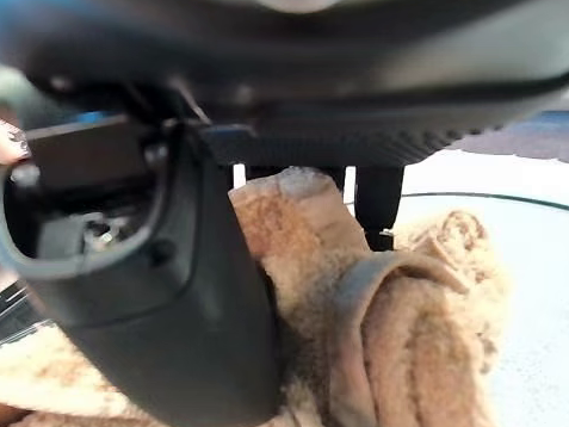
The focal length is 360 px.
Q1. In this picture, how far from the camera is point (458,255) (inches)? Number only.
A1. 4.2

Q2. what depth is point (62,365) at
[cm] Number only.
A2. 9.3

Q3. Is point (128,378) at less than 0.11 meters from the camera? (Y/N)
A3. Y

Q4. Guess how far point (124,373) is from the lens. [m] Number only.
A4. 0.064

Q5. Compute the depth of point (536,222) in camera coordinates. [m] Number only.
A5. 0.195

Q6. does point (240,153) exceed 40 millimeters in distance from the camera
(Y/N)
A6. Y

